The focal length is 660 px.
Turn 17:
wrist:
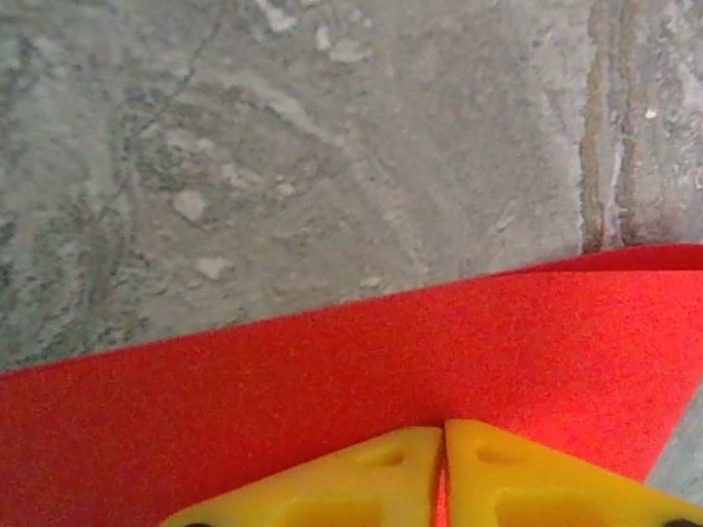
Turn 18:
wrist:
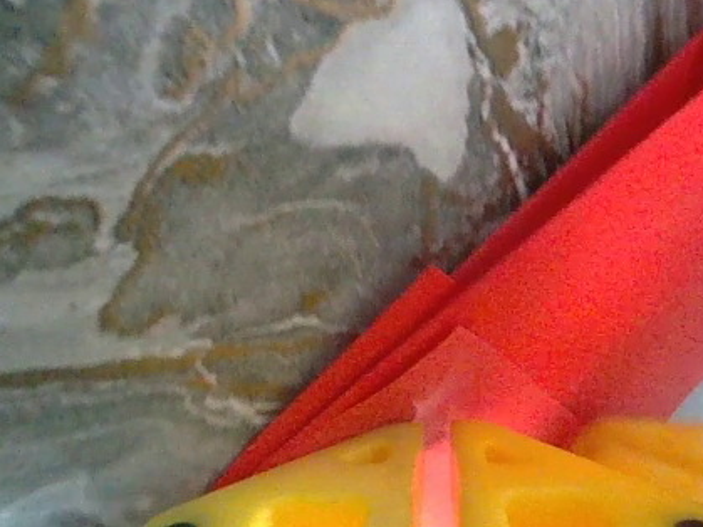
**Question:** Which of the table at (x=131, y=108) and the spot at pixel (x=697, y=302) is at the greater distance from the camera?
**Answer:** the spot at pixel (x=697, y=302)

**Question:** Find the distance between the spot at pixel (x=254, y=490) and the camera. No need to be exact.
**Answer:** 7 cm

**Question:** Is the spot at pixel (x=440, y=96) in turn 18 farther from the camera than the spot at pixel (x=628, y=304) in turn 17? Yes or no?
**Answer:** no

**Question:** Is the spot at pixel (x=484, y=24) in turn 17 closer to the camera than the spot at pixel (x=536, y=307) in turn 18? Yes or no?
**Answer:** yes

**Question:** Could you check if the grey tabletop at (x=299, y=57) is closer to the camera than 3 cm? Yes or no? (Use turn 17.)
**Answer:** no

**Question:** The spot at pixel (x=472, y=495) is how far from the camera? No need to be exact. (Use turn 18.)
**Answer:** 7 cm

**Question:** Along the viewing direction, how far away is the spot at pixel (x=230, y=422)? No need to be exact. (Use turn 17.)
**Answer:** 7 cm

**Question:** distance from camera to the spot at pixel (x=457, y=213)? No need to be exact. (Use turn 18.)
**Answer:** 8 cm

